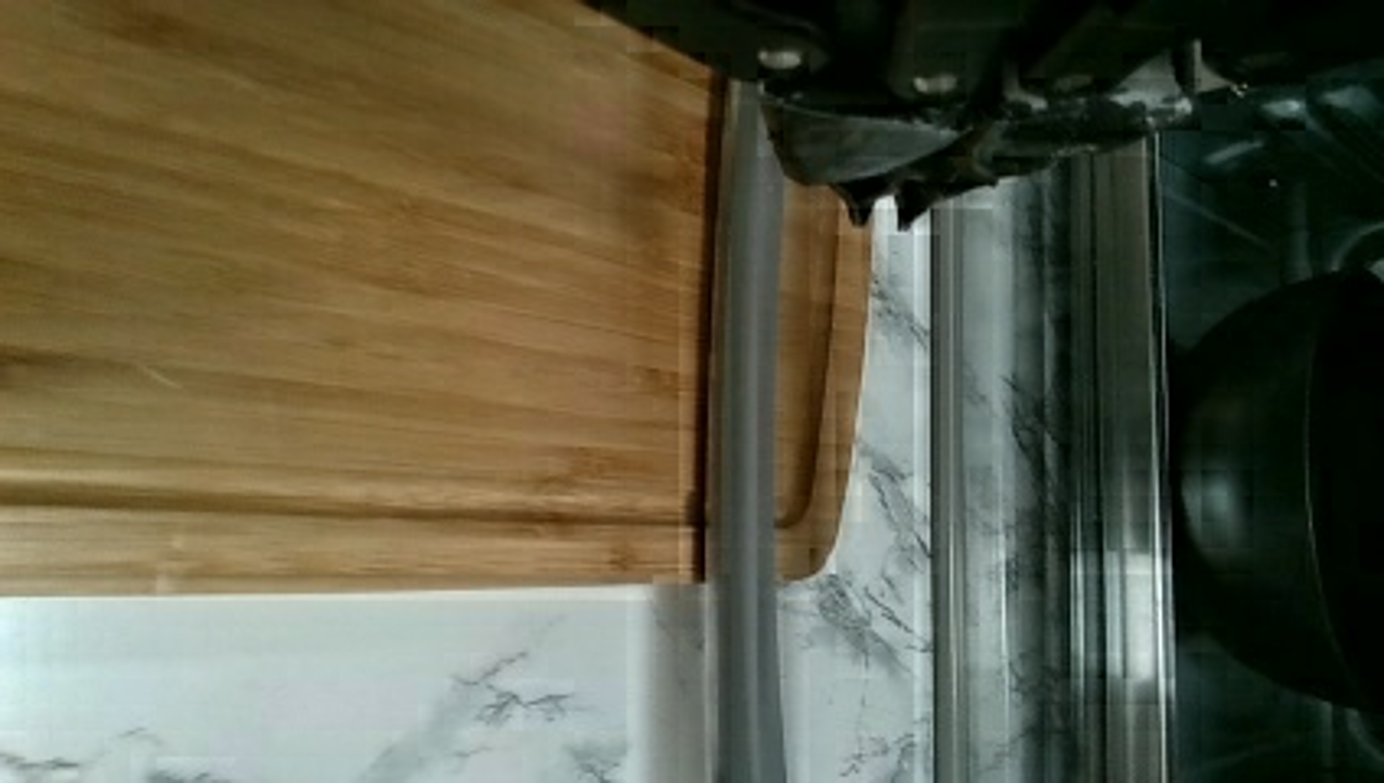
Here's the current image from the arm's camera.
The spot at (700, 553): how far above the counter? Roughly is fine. ~2 cm.
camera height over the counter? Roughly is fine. ~22 cm.
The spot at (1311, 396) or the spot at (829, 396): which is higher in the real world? The spot at (1311, 396).
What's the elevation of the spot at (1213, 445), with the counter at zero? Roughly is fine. ~7 cm.
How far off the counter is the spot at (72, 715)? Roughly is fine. ~0 cm.
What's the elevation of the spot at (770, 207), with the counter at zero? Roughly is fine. ~3 cm.
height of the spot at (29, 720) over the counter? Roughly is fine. ~0 cm.
